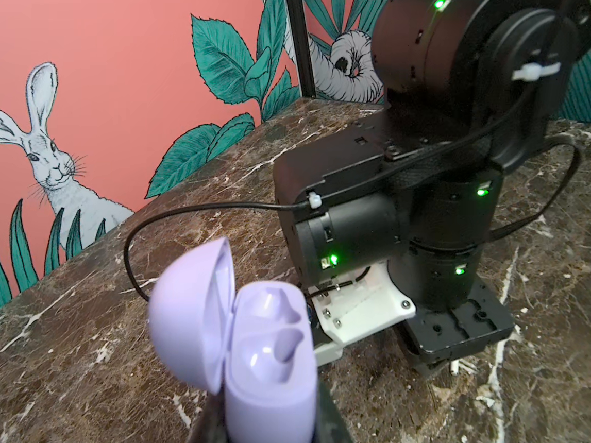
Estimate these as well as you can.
Operator: Please tell me the depth of the smooth lilac case at (239, 359) as seen from the camera. Measure in inches. Answer in JSON.
Robot: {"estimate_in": 2.9}
Operator: How long does the smooth lilac case at (239, 359) measure from end to end in inches? Answer in JSON.
Robot: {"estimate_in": 1.8}
Operator: Set the gripper width for the smooth lilac case at (239, 359): how wide is it in inches? Answer in JSON.
Robot: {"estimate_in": 1.1}
